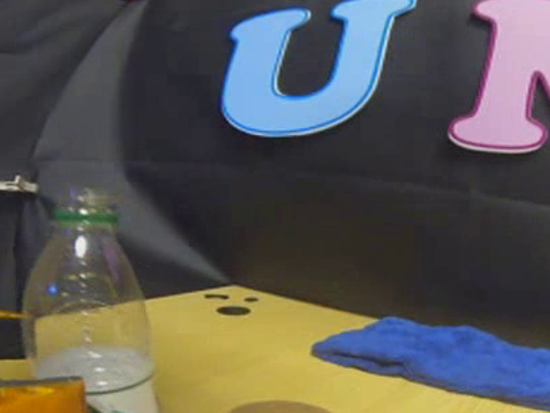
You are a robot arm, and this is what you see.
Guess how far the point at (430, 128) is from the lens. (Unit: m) About 0.488 m.
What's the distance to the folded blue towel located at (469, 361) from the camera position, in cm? Close to 38.7 cm.
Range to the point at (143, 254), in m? 0.787 m, roughly.
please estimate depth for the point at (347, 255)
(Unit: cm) Roughly 57.7 cm.
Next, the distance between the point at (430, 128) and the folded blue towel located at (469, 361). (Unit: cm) The distance is about 33.0 cm.
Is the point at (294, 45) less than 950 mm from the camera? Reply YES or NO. YES
